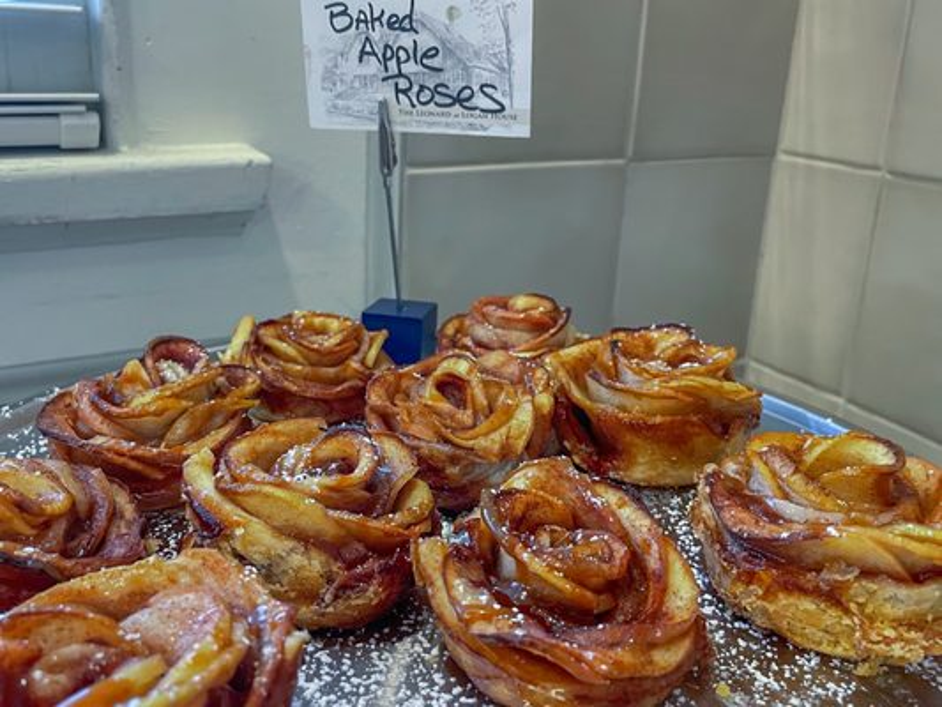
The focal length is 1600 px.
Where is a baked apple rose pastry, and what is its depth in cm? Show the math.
Position in the image: (315, 515)
Edges: (186, 465), (409, 555)
Span in the image = √((409 - 186)² + (555 - 465)²) = 240 px
Physical span ≈ 7.8 cm
Depth = focal length × physical span / span in the image = 1600 × 7.8 / 240 = 52.0 cm
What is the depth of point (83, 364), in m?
0.70
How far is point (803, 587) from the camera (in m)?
0.52
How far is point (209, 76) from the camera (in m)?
0.69
